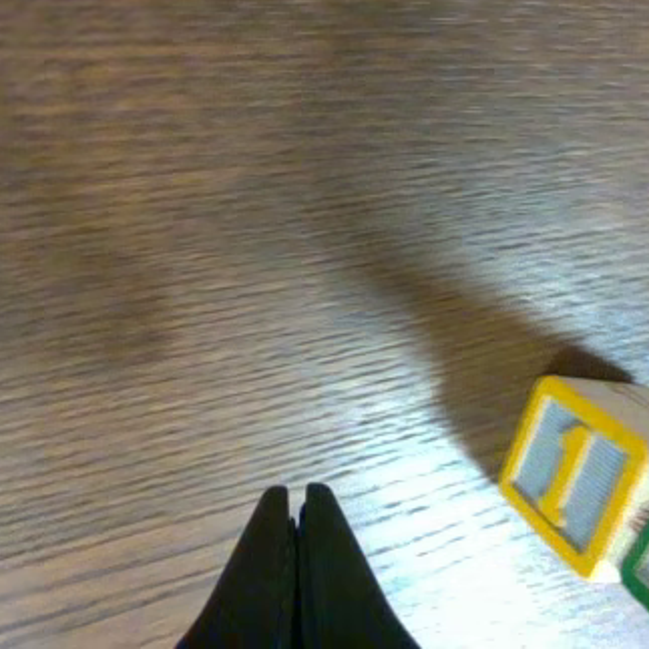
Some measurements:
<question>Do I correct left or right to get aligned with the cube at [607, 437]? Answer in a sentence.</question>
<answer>To grasp the cube at [607, 437], the jaws have to slide right.</answer>
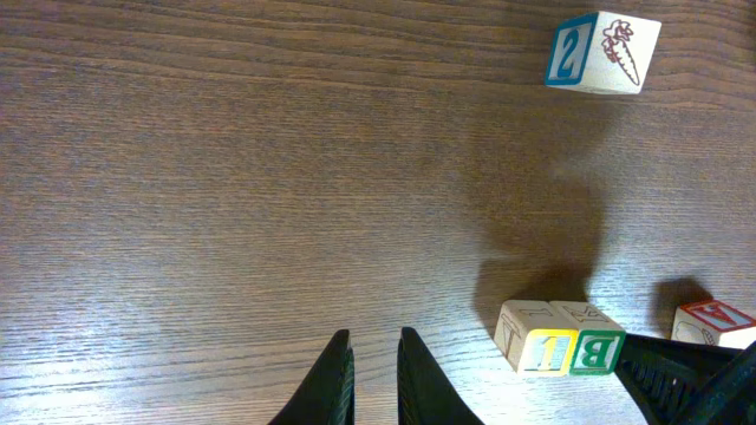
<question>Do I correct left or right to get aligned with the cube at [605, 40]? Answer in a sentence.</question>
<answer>To grasp the cube at [605, 40], the jaws have to slide right.</answer>
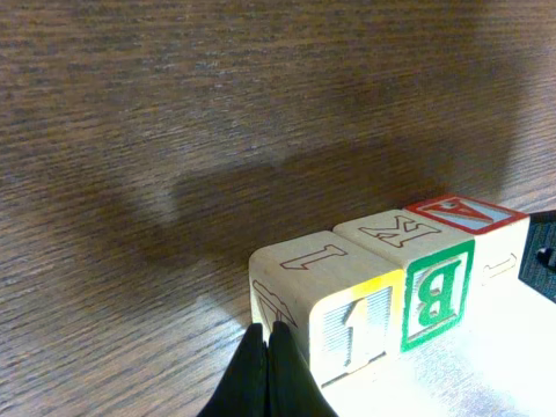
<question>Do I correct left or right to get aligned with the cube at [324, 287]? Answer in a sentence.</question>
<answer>To grasp the cube at [324, 287], the jaws have to slide right.</answer>
